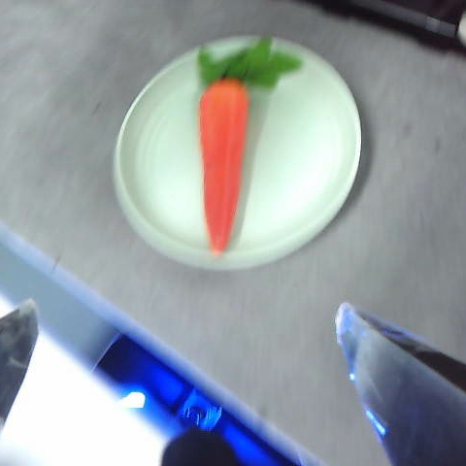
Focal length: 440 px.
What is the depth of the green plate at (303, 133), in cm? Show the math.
Actual size ≈ 20.7 cm
Opposite edges: (115, 171), (361, 140)
Size in the image = √((361 − 115)² + (171 − 140)²) = 248 px
Distance from the camera = focal length × actual size / size in the image = 440 × 20.7 / 248 = 36.7 cm
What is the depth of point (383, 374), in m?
0.109
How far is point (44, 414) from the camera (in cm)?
36.1
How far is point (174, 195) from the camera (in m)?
0.383
